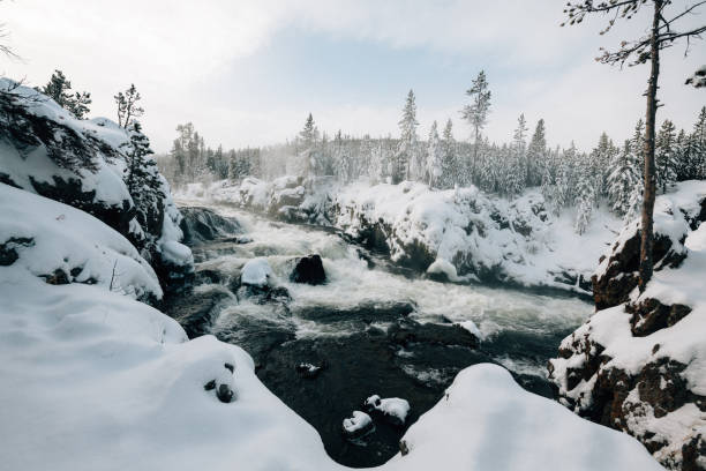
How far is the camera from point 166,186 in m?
28.9

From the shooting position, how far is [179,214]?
31.8 meters

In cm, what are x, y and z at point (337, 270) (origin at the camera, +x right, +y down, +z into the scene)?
(-151, 340, 2767)

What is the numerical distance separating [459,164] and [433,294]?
184 feet

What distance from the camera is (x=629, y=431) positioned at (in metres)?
7.00

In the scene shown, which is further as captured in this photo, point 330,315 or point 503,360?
point 330,315

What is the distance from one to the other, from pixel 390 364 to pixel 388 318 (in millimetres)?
5207

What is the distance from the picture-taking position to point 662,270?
30.1 feet

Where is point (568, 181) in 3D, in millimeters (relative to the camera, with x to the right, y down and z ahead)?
(41121, -10253, 54656)

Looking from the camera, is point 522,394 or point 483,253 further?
point 483,253

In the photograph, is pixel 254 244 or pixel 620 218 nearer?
pixel 254 244

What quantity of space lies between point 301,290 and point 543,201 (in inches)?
2165

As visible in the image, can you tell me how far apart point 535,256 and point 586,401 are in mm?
35863

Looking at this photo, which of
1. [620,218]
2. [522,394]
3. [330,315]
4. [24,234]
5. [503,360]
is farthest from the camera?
[620,218]

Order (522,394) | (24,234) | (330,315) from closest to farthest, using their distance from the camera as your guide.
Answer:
(522,394)
(24,234)
(330,315)

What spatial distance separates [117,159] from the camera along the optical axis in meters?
20.5

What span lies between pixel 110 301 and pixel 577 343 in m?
15.5

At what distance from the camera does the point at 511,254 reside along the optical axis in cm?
3634

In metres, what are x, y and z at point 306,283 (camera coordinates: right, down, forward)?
(-3.92, 4.02, 24.02)

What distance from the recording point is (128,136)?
23328mm

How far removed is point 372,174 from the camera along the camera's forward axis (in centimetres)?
7381

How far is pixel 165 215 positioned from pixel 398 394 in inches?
973

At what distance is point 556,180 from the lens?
54688mm
